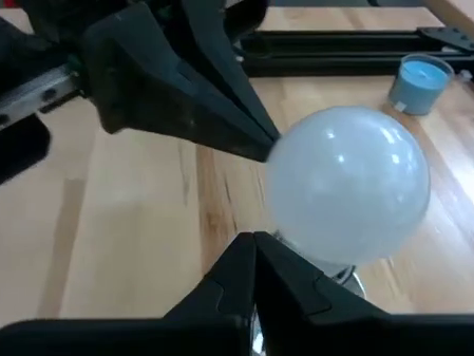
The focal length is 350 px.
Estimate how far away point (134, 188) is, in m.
0.28
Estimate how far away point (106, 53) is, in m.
0.13
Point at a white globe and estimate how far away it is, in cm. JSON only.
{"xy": [349, 179], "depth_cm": 10.9}
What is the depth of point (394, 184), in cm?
10.6
